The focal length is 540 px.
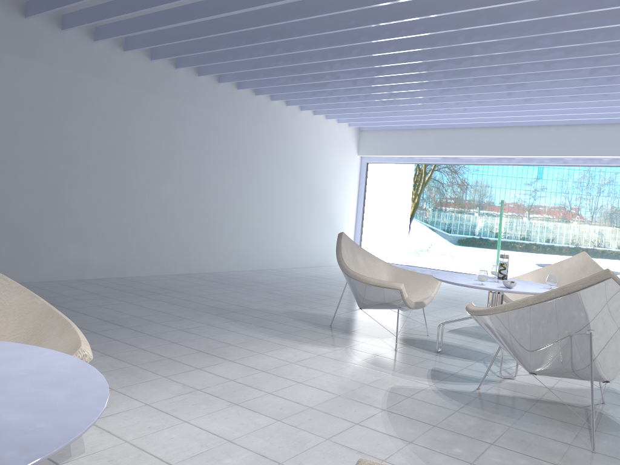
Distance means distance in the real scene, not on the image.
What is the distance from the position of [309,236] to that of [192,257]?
8.17ft

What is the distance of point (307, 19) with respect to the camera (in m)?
4.36

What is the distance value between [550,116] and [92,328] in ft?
21.6

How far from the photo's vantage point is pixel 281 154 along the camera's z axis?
805cm

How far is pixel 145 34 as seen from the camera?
18.3 feet

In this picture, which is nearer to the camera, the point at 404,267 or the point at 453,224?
the point at 404,267

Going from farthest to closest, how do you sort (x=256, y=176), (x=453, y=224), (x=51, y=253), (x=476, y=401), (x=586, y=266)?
(x=453, y=224) → (x=256, y=176) → (x=51, y=253) → (x=586, y=266) → (x=476, y=401)

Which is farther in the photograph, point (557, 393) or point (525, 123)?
point (525, 123)

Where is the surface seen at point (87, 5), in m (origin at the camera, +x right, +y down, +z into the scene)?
(-2.24, -2.29, 5.41)

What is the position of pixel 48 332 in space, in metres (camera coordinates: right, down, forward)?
(-0.82, 0.32, 1.69)

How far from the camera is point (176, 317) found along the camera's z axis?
13.6ft

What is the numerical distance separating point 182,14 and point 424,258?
747cm

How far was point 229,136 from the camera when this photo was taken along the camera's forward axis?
23.5 feet

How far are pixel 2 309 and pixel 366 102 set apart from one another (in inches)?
255

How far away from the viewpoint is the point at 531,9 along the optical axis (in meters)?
3.97

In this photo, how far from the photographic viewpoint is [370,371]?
10.2 ft

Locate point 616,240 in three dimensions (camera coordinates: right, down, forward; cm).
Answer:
(507, 13, 887)

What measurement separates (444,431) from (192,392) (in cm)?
116

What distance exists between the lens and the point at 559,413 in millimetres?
2661

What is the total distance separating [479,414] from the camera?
8.36 ft

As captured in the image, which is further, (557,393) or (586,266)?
(586,266)

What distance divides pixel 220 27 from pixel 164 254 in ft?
9.18

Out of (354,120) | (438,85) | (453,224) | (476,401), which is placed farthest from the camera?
(453,224)
